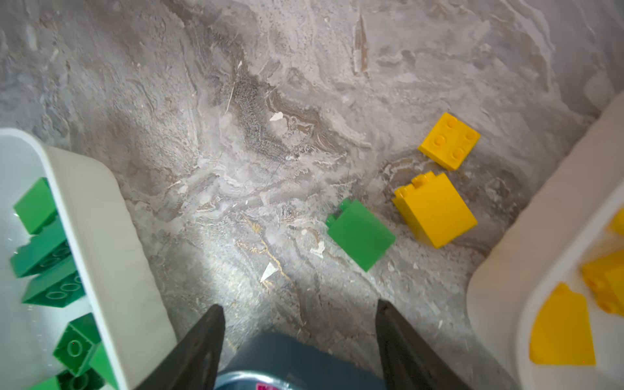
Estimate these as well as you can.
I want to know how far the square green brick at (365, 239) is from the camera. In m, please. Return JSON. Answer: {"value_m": 0.155}
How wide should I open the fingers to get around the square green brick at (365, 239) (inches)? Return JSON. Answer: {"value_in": 1.6}
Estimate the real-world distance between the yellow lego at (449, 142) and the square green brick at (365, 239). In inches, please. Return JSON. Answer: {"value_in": 3.9}
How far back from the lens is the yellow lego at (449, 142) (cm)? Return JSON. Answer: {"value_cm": 17.0}
